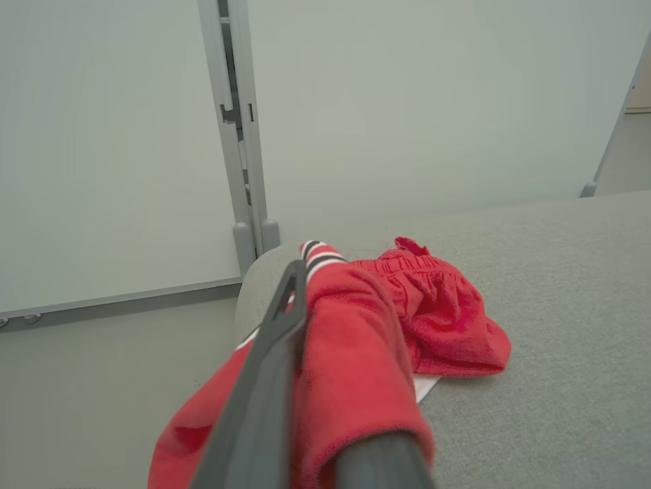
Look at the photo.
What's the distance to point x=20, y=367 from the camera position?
70 centimeters.
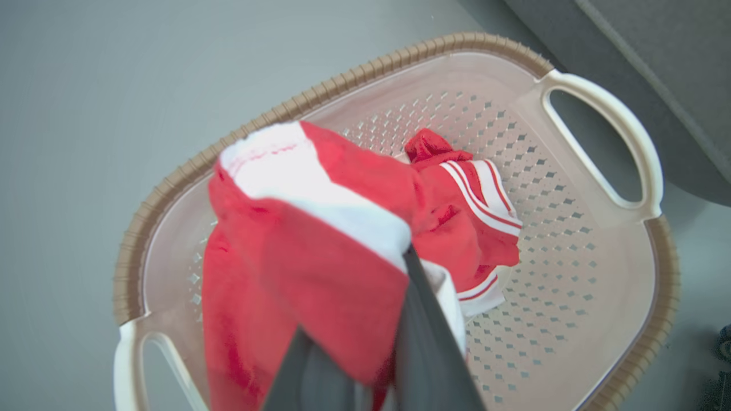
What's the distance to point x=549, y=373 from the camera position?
20 centimeters.
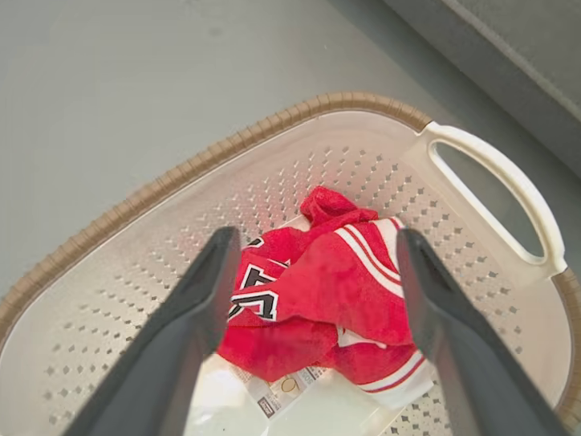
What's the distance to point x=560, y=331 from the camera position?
23 centimeters.
